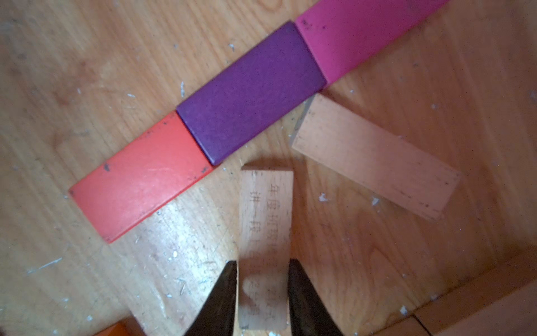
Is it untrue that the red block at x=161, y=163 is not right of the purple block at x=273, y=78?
no
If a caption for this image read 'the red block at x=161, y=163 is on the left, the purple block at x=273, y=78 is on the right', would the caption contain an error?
no
